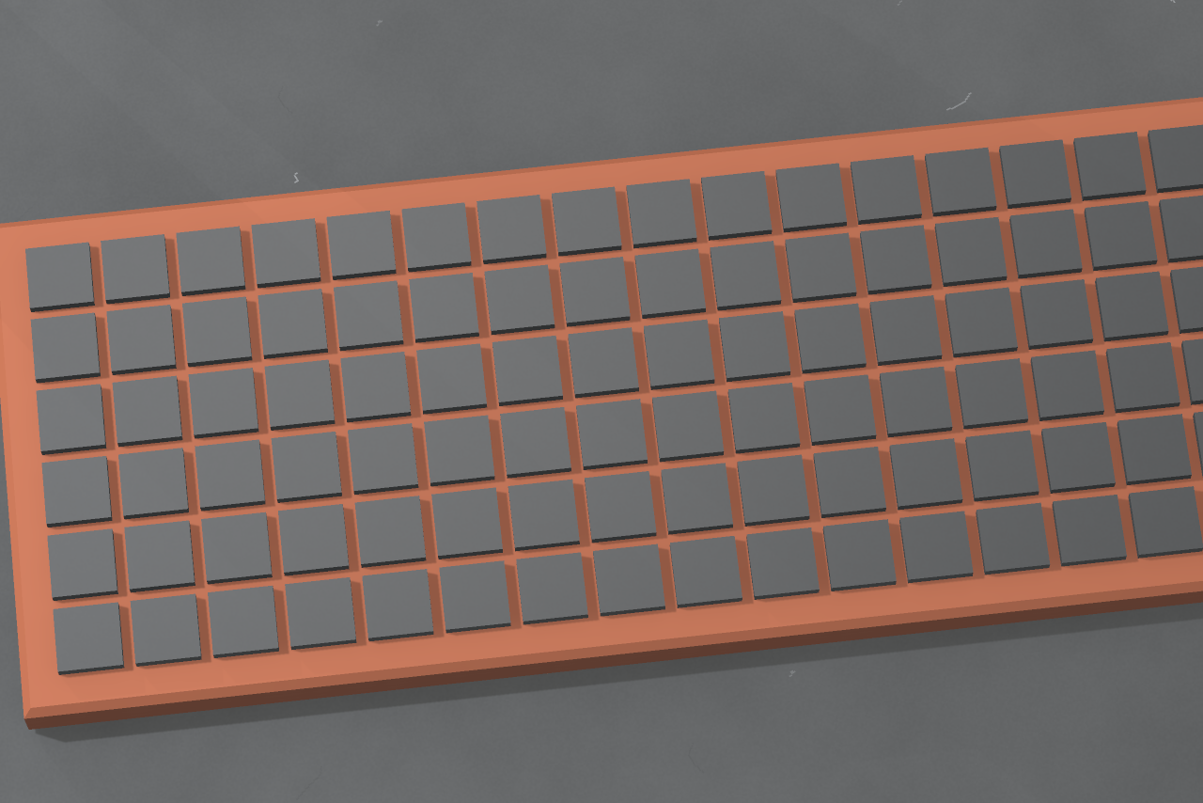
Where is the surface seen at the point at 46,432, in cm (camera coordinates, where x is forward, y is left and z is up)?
(118.7, 13.8, -0.8)

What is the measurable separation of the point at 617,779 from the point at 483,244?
0.457 ft

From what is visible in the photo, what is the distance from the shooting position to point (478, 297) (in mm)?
1202

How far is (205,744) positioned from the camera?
3.866 ft

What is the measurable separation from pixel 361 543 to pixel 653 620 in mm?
74

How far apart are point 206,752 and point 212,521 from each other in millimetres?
57

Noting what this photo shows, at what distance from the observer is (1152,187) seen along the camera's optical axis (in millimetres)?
1211

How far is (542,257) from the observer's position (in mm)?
1204

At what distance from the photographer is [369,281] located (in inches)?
47.37

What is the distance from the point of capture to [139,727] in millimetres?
1180

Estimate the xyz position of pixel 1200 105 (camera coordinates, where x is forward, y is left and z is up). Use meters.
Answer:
(1.218, -0.152, 0.075)

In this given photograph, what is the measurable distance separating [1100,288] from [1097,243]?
1.2cm

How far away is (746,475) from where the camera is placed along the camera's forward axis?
1.183m

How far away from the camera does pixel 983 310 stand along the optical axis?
1.197m

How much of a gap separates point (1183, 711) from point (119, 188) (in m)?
0.301

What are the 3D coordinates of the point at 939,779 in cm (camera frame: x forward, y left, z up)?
(117.5, -8.3, -9.3)

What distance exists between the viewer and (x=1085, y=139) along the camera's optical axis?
1212 millimetres

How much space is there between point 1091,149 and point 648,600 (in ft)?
0.536
